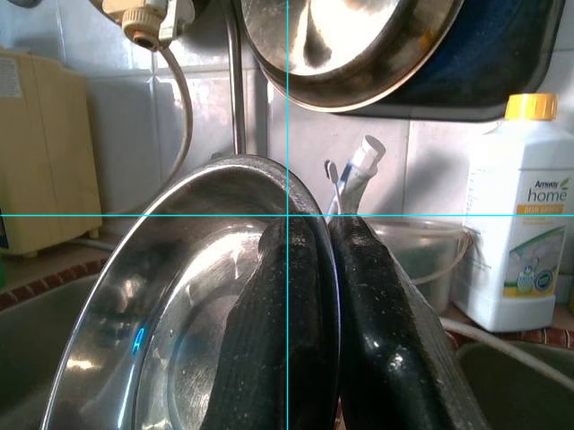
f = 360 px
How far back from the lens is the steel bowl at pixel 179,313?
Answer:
approx. 183 millimetres
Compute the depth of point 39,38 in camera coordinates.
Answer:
approx. 622 millimetres
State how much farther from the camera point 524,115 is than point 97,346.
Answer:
approx. 151 millimetres
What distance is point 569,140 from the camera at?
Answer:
approx. 311 millimetres
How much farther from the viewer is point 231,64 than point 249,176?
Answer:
approx. 328 millimetres
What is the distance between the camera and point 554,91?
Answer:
approx. 378 millimetres
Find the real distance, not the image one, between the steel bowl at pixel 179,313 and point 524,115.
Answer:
approx. 344 millimetres
